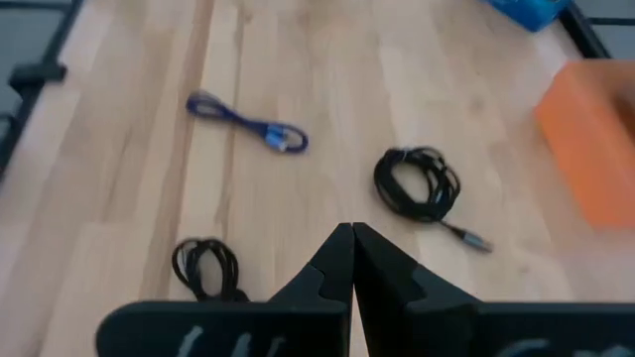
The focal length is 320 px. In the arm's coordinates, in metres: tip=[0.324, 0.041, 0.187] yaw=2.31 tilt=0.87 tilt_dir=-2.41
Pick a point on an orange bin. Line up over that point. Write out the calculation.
Orange bin: at (585, 109)
Spot straight below the gripper: (329, 311)
Offset right in the image ≈ 0.263 m
Offset up in the image ≈ 0.184 m
Image right, in the arm's axes = (cos(yaw), sin(yaw)) = (cos(2.31), sin(2.31)) = (-0.674, 0.739)
Image up, in the arm's axes = (-sin(yaw), cos(yaw)) = (-0.739, -0.674)
Move = offset right × image right + offset up × image up = 0.263 × (-0.674, 0.739) + 0.184 × (-0.739, -0.674) = (-0.313, 0.070) m
Target = tip + move = (0.324, 0.041) + (-0.313, 0.070) = (0.011, 0.111) m
Length of the move = √((-0.313)² + 0.070²) = 0.321 m
Lined up before moving (within 0.02 m)? 0.321 ≥ 0.02, so no
